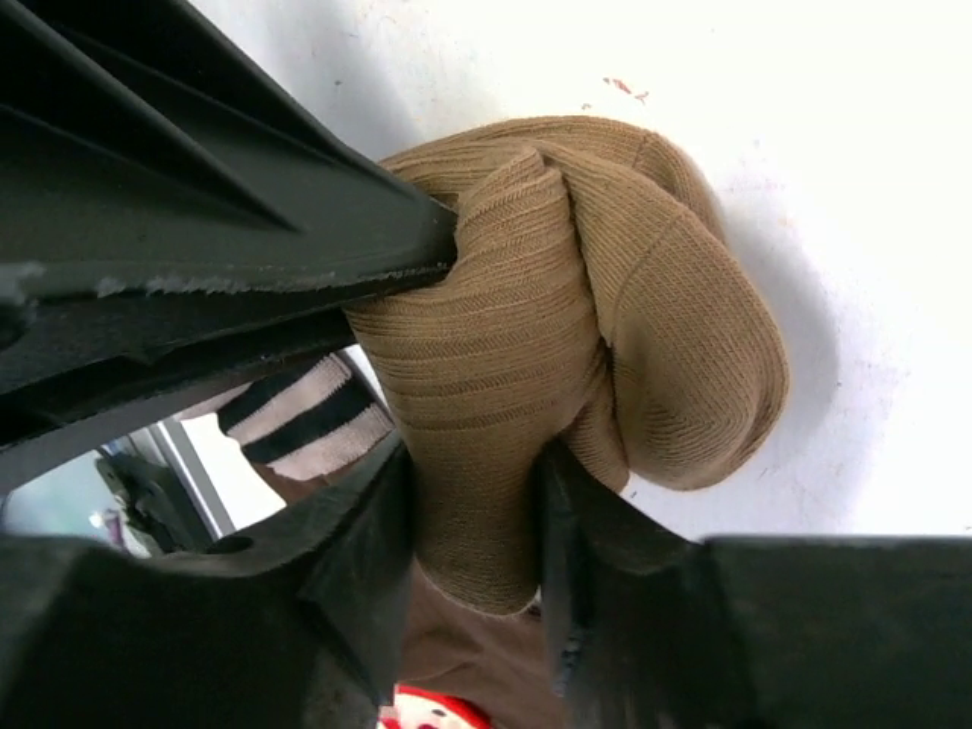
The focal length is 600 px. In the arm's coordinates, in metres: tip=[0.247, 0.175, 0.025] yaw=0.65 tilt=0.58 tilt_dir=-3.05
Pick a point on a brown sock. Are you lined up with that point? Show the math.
Brown sock: at (596, 318)
Where the gripper would land: (507, 403)
Error right in the image: about 0.028 m
Error up in the image: about 0.040 m
Image right, in the arm's axes = (cos(yaw), sin(yaw)) = (cos(0.65), sin(0.65)) = (0.796, 0.605)
Image up, in the arm's axes = (-sin(yaw), cos(yaw)) = (-0.605, 0.796)
Move = error right * image right + error up * image up = 0.028 * (0.796, 0.605) + 0.040 * (-0.605, 0.796) = (-0.002, 0.049) m
Goal = tip + move = (0.247, 0.175) + (-0.002, 0.049) = (0.245, 0.224) m
Distance to move = sqrt((-0.002)^2 + 0.049^2) = 0.049 m
Lined up (within 0.02 m)? 0.049 >= 0.02, so no
